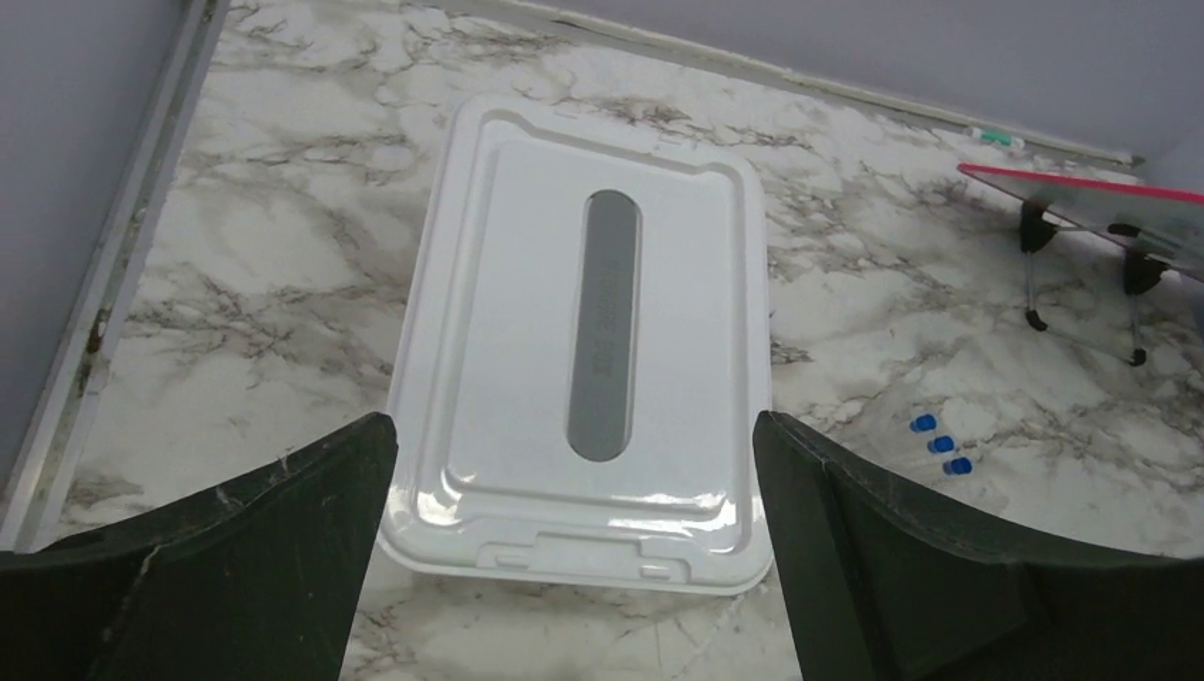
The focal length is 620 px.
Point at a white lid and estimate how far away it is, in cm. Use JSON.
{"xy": [516, 510], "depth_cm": 30.4}
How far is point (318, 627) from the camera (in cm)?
10.7
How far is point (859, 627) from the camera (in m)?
0.09
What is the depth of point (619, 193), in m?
0.39
